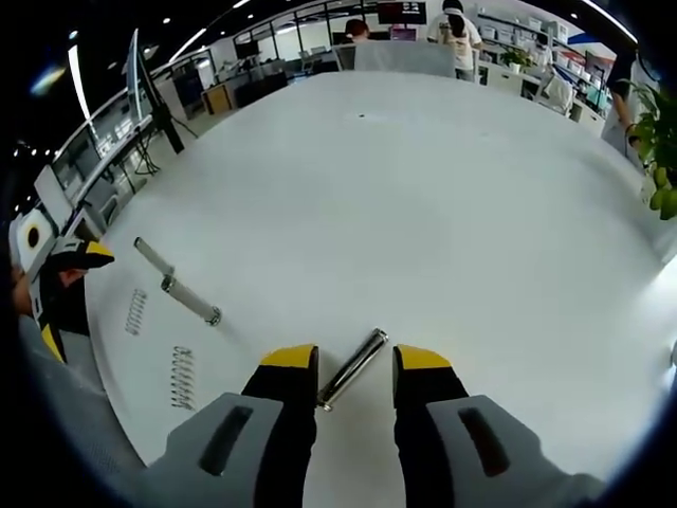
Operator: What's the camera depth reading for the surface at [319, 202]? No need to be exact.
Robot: 0.22 m
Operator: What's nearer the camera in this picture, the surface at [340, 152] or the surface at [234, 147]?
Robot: the surface at [340, 152]
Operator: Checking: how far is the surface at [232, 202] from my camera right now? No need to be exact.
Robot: 0.25 m
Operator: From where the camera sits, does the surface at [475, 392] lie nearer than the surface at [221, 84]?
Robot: yes
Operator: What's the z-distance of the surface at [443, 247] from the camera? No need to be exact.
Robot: 0.17 m
